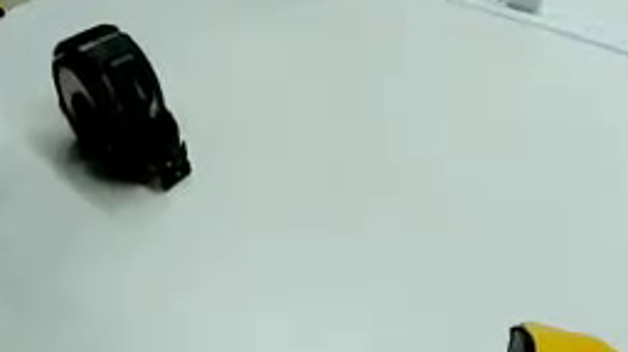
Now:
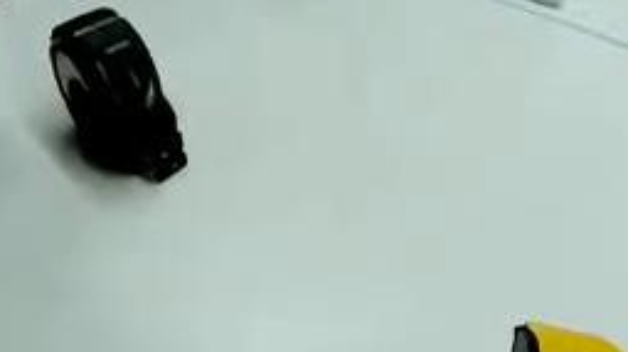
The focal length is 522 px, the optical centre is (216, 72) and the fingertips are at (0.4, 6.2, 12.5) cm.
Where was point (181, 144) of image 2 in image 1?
[185, 154]
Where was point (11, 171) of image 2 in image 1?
[12, 182]
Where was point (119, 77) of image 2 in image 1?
[124, 89]
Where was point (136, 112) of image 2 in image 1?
[140, 122]
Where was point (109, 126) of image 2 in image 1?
[114, 137]
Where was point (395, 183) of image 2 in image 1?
[391, 183]
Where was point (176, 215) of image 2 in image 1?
[177, 223]
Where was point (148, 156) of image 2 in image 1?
[154, 165]
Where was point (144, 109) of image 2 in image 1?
[148, 120]
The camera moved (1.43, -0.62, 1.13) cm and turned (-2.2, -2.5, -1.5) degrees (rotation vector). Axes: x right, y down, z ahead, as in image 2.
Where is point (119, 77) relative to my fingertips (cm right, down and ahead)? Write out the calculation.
Same point in image 1: (124, 89)
Lens distortion: small
With the camera's turn undone = (124, 89) rotated by (2.2, 2.5, 1.5) degrees = (147, 67)
Disparity in x = 147 − 119 = 28 px
Pixels from centre = 147 − 216 = -69 px
Depth = (focal length × move right − pixels from centre × move ahead) ÷ disparity = (522 × 1.43 − (-69) × 1.13) ÷ 28 = (746.46 − (-77.97)) ÷ 28 = 824.43 ÷ 28 = 29.4 cm
Right of the camera = (x − centre x) × depth ÷ focal length = (119 − 216) × 29.4 ÷ 522 = -5.5 cm
Down from the camera = (y − centre y) × depth ÷ focal length = (77 − 72) × 29.4 ÷ 522 = 0.3 cm
From the fingertips = (right, down, depth) − fingertips = (-5.5, 0.3, 29.4) − (0.4, 6.2, 12.5) = (-5.9, -5.9, 16.9) cm
Between the fingers? no
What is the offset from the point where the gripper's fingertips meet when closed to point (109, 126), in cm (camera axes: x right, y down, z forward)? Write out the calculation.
Same point in image 1: (114, 137)
Lens distortion: small
With the camera's turn undone = (114, 137) rotated by (2.2, 2.5, 1.5) degrees = (136, 114)
Disparity in x = 136 − 109 = 27 px
Pixels from centre = 136 − 216 = -80 px
Depth = (focal length × move right − pixels from centre × move ahead) ÷ disparity = (522 × 1.43 − (-80) × 1.13) ÷ 27 = (746.46 − (-90.4)) ÷ 27 = 836.86 ÷ 27 = 31.0 cm
Right of the camera = (x − centre x) × depth ÷ focal length = (109 − 216) × 31.0 ÷ 522 = -6.4 cm
Down from the camera = (y − centre y) × depth ÷ focal length = (126 − 72) × 31.0 ÷ 522 = 3.2 cm
From the fingertips = (right, down, depth) − fingertips = (-6.4, 3.2, 31.0) − (0.4, 6.2, 12.5) = (-6.8, -3.0, 18.5) cm
Between the fingers? no
